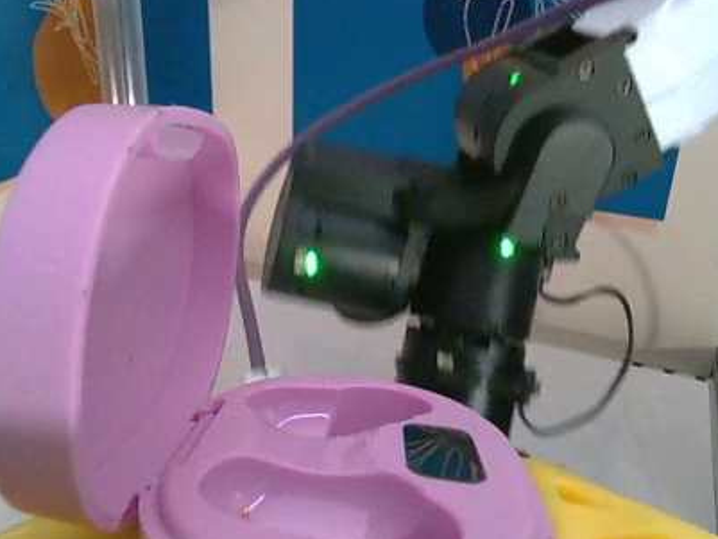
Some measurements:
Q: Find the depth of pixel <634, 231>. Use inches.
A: 28.6 in.
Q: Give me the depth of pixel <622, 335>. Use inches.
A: 30.4 in.
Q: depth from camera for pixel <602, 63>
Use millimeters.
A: 264 mm.
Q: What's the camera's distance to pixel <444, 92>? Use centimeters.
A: 74.4 cm.
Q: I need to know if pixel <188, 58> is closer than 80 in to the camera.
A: Yep.
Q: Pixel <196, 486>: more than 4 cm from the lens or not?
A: Yep.
